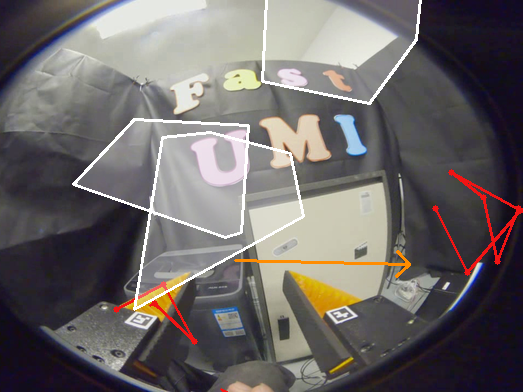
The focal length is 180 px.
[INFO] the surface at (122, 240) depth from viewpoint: 0.332 meters.
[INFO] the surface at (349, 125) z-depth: 0.405 meters.
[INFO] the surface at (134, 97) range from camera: 0.334 meters.
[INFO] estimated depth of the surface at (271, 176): 0.423 meters.
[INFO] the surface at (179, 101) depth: 0.381 meters.
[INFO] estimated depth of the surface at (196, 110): 0.393 meters.
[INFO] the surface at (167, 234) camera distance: 0.405 meters.
